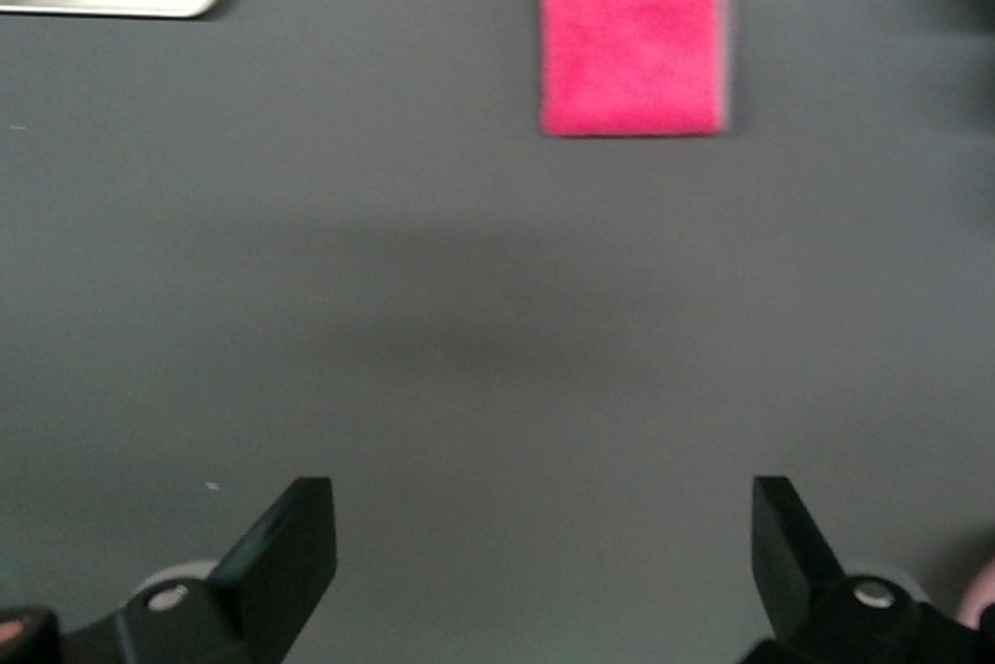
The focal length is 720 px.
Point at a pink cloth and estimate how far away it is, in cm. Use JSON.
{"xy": [634, 26], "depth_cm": 46.3}
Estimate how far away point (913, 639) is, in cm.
9.6
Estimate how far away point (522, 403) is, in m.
0.561
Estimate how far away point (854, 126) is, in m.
0.475
